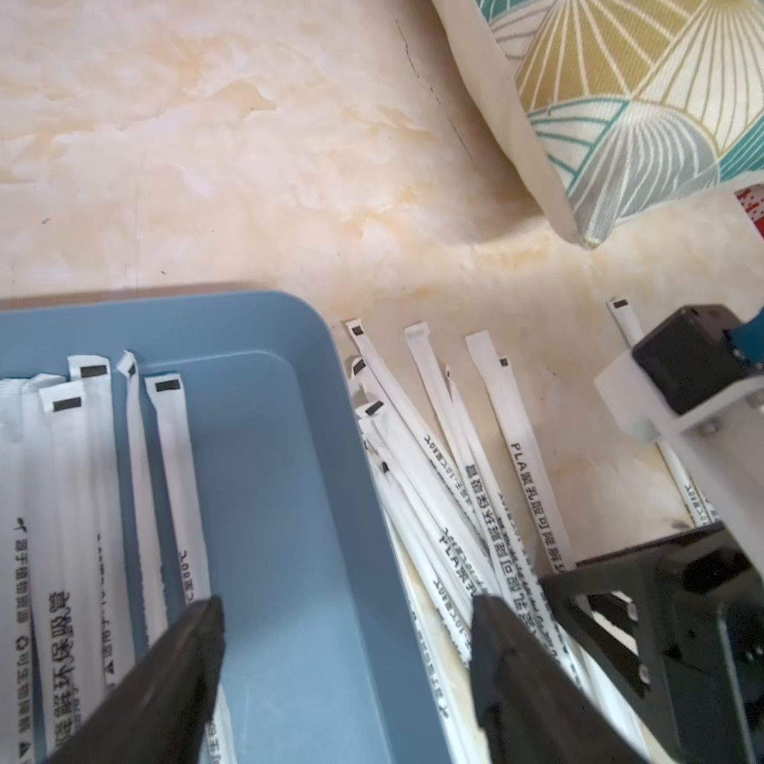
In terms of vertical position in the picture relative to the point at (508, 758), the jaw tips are further up.
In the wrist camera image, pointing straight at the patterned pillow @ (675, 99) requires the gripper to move up.
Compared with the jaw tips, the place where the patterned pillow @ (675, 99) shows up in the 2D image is higher.
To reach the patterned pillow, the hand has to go right.
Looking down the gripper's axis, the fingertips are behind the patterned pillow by 175 mm.
